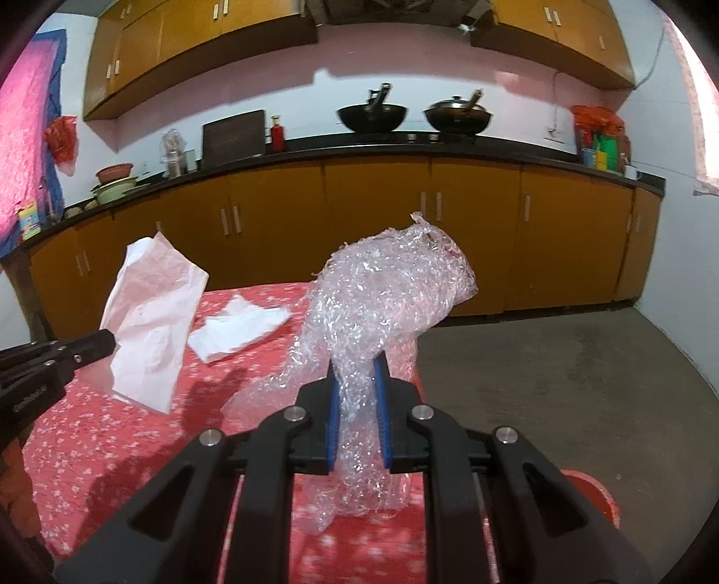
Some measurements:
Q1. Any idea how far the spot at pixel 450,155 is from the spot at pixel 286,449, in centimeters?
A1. 101.6cm

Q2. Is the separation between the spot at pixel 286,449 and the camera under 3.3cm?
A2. nope

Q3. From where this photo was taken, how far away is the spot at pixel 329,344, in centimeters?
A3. 11.2cm

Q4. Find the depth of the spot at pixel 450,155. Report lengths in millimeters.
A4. 856mm

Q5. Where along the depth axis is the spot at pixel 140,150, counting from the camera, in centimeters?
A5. 130.3cm

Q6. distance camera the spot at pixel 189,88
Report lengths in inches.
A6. 45.1in

